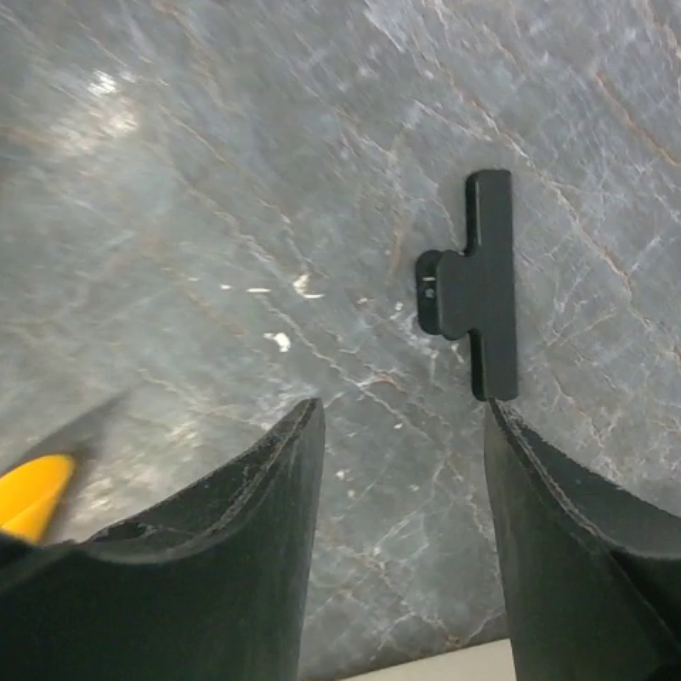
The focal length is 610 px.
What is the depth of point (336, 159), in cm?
25.0
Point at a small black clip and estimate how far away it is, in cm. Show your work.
Pixel: (461, 283)
Edges: (416, 287), (514, 283)
Size in the image = √((514 − 416)² + (287 − 283)²) = 98 px
Actual size ≈ 4.3 cm
Depth = focal length × actual size ÷ size in the image = 610 × 4.3 ÷ 98 = 26.8 cm
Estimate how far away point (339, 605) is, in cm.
28.0
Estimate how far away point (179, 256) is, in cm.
24.3
